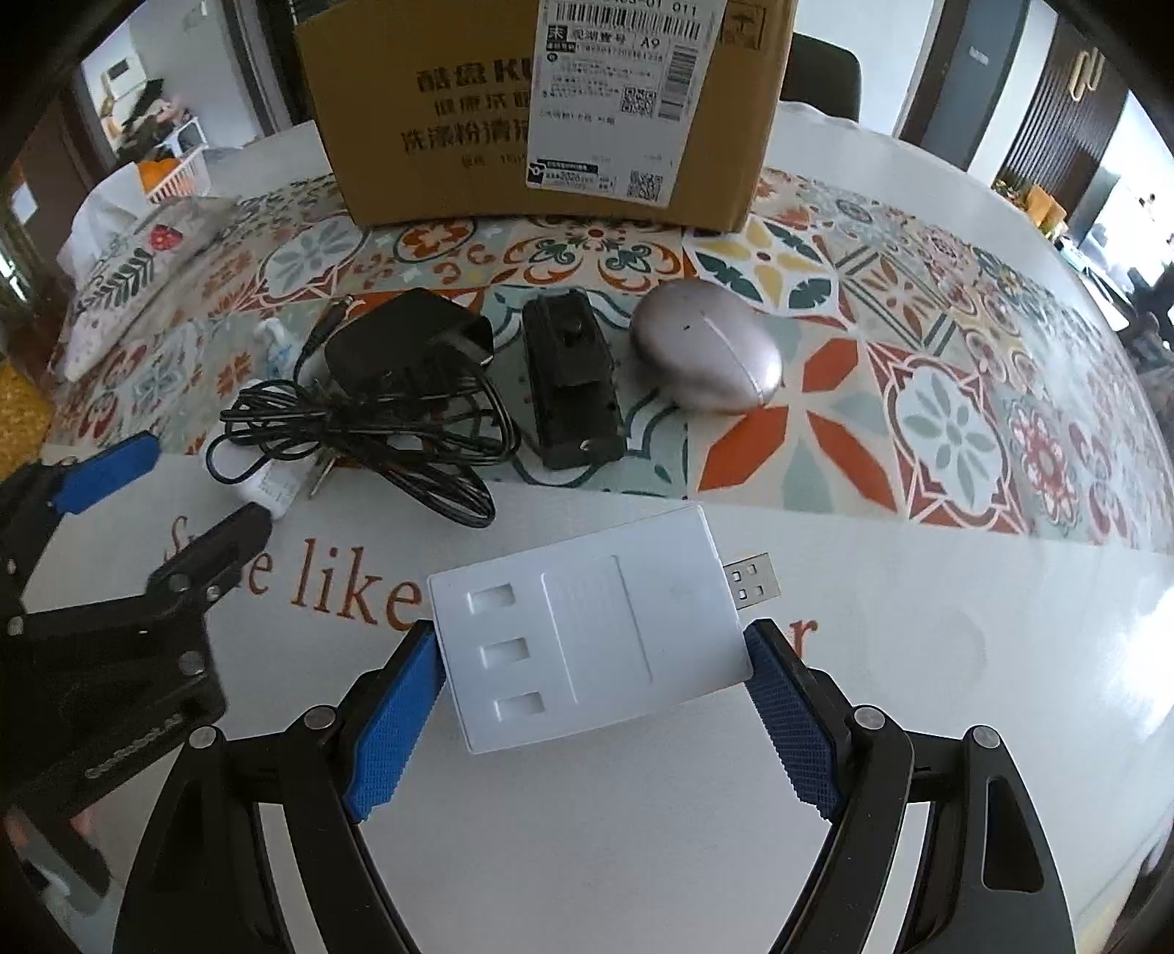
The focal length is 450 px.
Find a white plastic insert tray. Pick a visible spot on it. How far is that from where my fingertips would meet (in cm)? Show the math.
Where the fingertips would meet: at (597, 630), depth: about 12.9 cm
White plastic insert tray: at (580, 634), depth: about 10.6 cm
Forward = object depth - fingertip depth = 10.6 - 12.9 = -2.3 cm
Right of the fingertips: about -0.4 cm
Down from the fingertips: about -0.5 cm
Total distance = sqrt(forward^2 + right^2 + down^2) = sqrt((-2.3)^2 + (-0.4)^2 + (-0.5)^2) = 2.4 cm
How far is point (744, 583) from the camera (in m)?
0.11
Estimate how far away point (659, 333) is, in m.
0.15
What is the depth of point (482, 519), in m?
0.14
